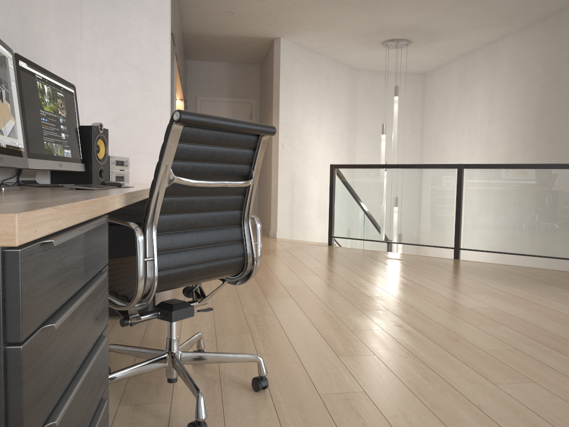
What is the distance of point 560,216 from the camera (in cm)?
464

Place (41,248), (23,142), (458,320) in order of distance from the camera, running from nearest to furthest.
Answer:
1. (41,248)
2. (23,142)
3. (458,320)

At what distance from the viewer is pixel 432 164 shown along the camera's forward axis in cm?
530

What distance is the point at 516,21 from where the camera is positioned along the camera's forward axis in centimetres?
576

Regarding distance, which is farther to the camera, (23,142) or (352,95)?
(352,95)

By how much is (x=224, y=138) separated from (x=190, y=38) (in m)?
5.65

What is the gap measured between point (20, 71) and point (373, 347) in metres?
1.97

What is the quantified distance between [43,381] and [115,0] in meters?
3.31

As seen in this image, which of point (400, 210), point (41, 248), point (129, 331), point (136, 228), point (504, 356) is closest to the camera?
point (41, 248)

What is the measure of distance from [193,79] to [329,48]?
2.33 metres

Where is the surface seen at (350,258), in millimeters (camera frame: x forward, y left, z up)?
(5093, -686, -468)

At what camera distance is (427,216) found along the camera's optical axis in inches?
212

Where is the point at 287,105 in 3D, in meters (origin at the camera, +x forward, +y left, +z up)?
(6.82, -0.04, 1.49)

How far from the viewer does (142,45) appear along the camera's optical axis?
349cm

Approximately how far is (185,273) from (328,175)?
6.34 m

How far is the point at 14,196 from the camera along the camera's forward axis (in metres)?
1.12

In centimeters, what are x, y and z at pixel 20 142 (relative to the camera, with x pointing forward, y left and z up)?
(189, 101, 27)

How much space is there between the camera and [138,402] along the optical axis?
175cm

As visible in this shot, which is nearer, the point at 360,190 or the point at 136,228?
the point at 136,228

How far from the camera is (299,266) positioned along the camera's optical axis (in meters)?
4.60

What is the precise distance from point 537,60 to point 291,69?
10.1 feet

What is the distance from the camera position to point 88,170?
107 inches
